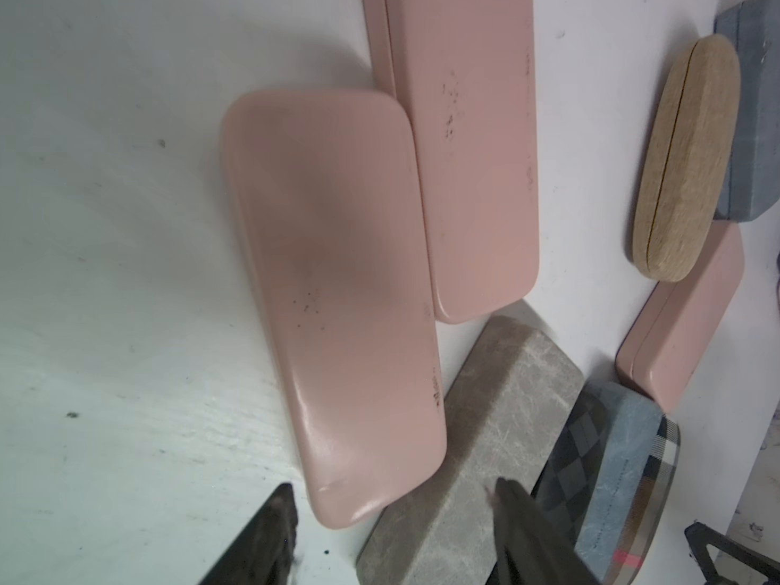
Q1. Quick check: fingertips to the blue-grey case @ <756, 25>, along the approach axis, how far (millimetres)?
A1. about 261 millimetres

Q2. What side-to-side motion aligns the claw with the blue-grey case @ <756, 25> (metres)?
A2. 0.265 metres right

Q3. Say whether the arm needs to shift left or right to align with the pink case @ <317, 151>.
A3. left

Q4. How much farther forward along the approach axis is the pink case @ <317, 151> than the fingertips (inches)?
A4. about 2.8 inches

